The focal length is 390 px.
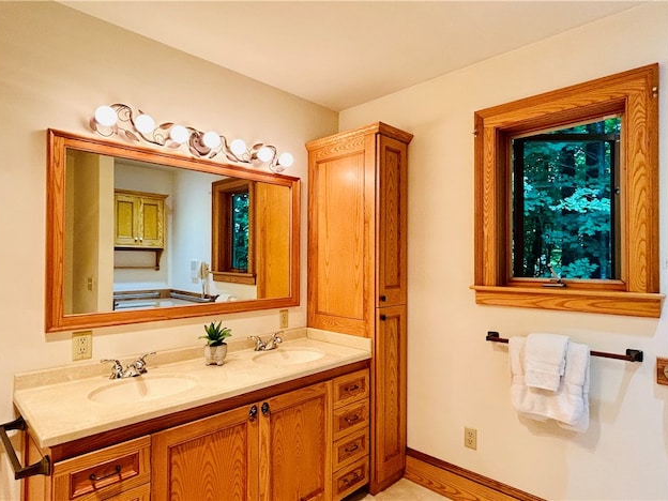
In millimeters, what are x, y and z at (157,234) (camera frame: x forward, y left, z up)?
(2045, 930, 82)

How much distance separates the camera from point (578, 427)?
70.5 inches

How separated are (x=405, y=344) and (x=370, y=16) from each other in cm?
184

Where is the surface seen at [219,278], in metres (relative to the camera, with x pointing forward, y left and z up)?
(2.27, 0.67, -0.17)

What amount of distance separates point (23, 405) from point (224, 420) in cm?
73

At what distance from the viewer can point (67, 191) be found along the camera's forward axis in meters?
1.69

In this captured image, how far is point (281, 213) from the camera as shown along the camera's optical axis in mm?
2560

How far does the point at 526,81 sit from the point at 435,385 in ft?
5.90

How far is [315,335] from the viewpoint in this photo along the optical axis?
261cm

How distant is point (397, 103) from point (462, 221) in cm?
93

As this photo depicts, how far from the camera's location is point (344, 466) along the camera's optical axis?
211 centimetres

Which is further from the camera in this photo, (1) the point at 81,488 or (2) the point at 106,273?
(2) the point at 106,273

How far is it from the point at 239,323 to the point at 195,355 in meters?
0.33

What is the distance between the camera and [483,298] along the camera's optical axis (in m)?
2.18

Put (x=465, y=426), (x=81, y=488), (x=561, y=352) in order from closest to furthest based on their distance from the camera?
(x=81, y=488)
(x=561, y=352)
(x=465, y=426)

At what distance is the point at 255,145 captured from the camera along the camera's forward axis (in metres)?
2.40

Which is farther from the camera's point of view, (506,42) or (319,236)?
(319,236)

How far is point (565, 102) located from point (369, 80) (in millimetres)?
1107

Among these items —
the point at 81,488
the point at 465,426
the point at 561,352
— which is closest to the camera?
the point at 81,488

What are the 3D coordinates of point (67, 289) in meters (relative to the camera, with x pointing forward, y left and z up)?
(1.68, 1.16, -0.17)

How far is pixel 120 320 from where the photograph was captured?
1827mm

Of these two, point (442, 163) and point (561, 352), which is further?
point (442, 163)

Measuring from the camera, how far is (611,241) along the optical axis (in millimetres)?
1922
